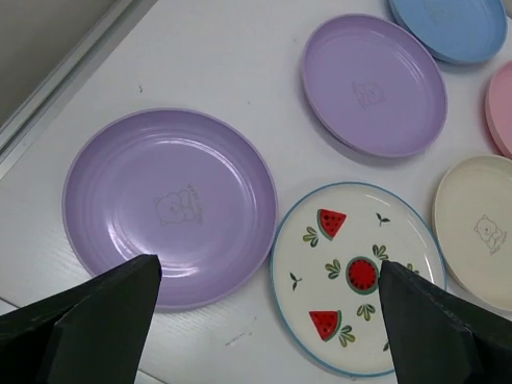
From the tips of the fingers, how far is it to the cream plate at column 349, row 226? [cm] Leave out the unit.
32.1
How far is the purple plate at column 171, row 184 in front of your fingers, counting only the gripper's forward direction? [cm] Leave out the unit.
20.8
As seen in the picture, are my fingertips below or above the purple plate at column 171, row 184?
below
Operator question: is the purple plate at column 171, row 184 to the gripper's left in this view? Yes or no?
yes
